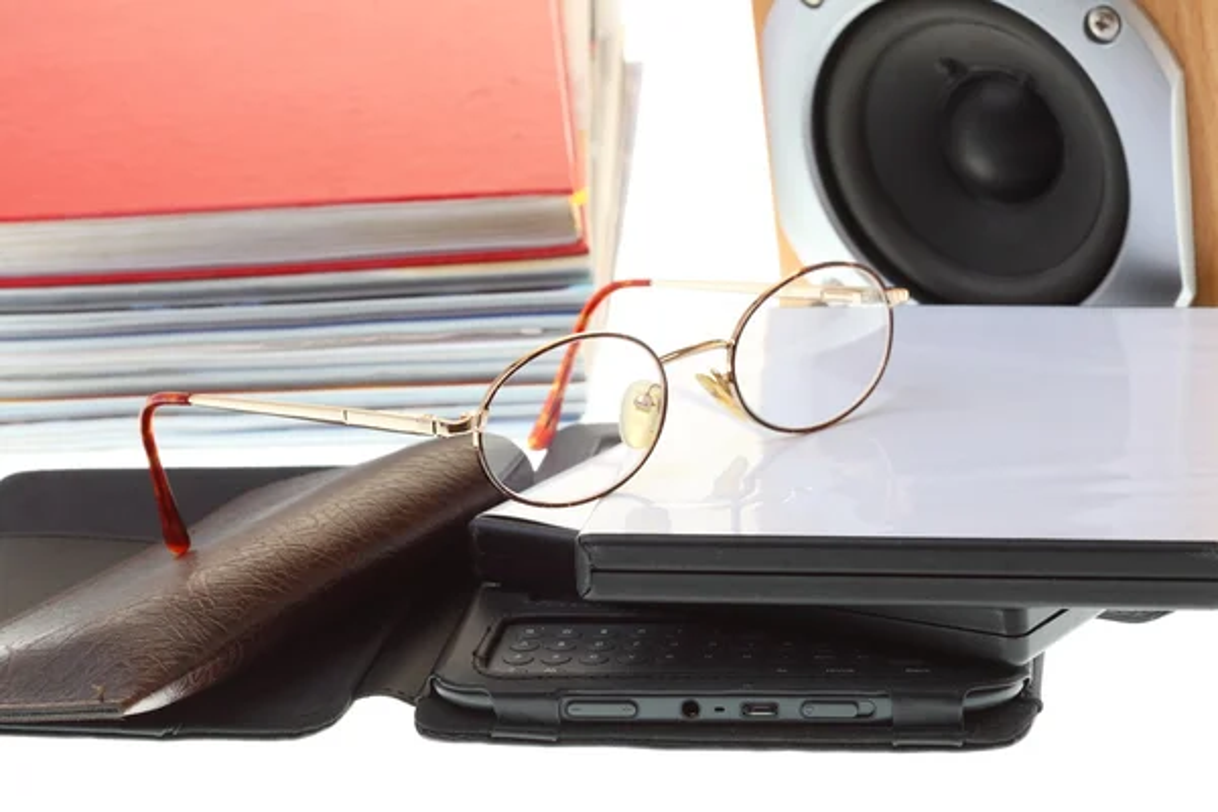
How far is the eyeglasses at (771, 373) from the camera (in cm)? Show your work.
Edges: (153, 485), (908, 296)
Real size ≈ 20.1 cm
Size in the image = sqrt((908 - 153)^2 + (485 - 296)^2) = 778 px
Focal length ≈ 3520 px
Depth = focal length * real size / size in the image = 3520 * 20.1 / 778 = 90.9 cm
